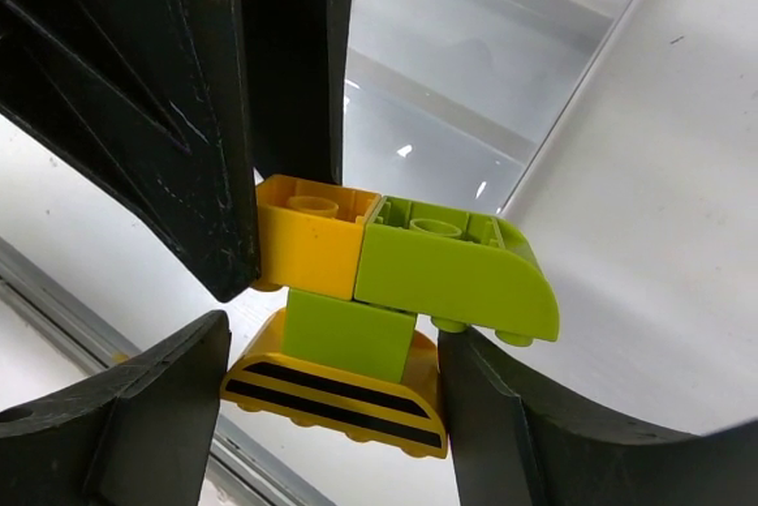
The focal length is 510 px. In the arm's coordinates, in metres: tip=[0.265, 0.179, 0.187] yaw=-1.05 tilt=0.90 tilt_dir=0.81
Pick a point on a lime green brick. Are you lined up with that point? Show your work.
Lime green brick: at (357, 338)
Where the gripper would land if it went straight down: (332, 322)
Offset right in the picture: about 0.015 m
Offset up in the picture: about 0.000 m
Picture right, in the arm's axes = (cos(yaw), sin(yaw)) = (cos(-1.05), sin(-1.05)) = (0.498, -0.867)
Picture up, in the arm's axes = (-sin(yaw), cos(yaw)) = (0.867, 0.498)
Move = offset right * picture right + offset up * picture up = 0.015 * (0.498, -0.867) + 0.000 * (0.867, 0.498) = (0.007, -0.013) m
New position = tip + move = (0.265, 0.179) + (0.007, -0.013) = (0.272, 0.166) m
Length of the move = sqrt(0.007^2 + (-0.013)^2) = 0.015 m
Lined up (within 0.02 m)? 0.015 < 0.02, so yes
